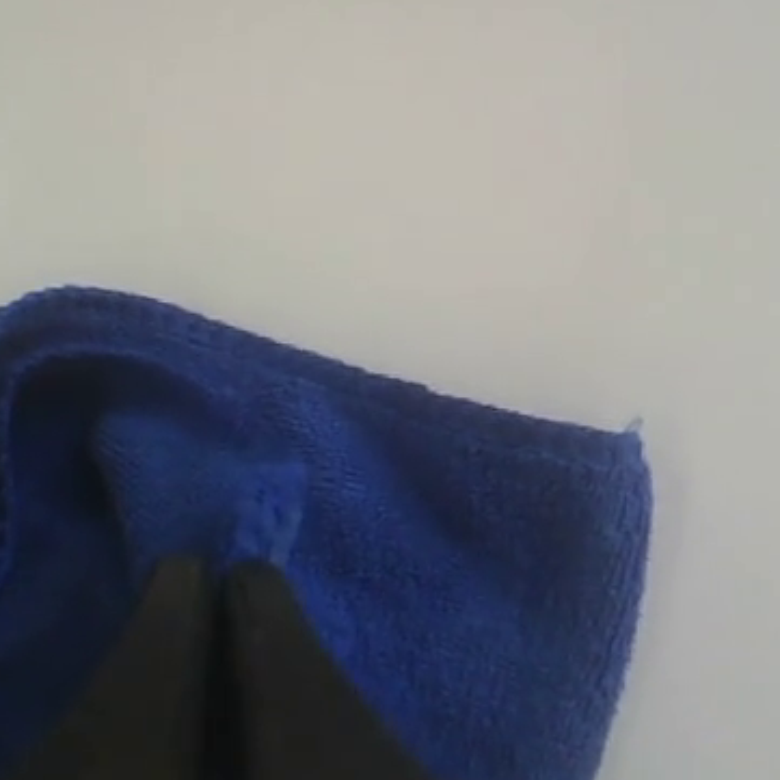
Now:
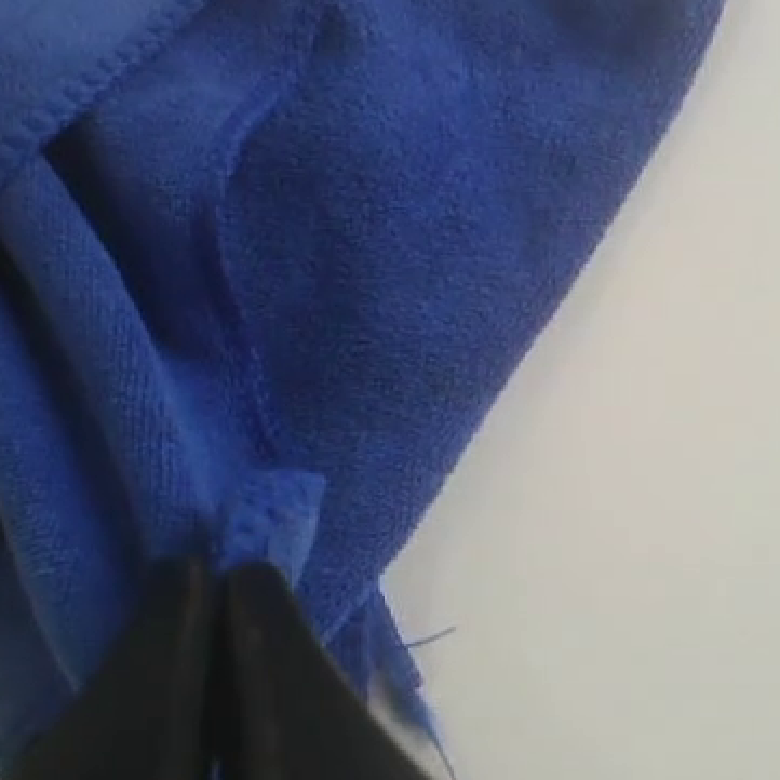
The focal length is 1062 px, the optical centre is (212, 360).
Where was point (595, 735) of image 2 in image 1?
out of view
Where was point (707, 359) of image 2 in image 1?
out of view
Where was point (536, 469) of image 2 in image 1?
out of view
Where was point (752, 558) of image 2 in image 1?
out of view
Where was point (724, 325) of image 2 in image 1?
out of view
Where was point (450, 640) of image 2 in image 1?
out of view
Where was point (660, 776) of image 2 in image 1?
out of view
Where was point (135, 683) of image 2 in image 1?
on the gripper
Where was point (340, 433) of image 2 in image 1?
out of view
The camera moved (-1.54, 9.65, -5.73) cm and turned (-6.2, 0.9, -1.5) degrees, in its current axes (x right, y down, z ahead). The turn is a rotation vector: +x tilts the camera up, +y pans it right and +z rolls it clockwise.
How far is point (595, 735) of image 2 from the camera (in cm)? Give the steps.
Same point in image 1: out of view, so can't triangulate
Estimated depth ~ 21.6 cm
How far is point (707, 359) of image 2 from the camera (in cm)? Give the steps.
Same point in image 1: out of view, so can't triangulate
Estimated depth ~ 22.4 cm
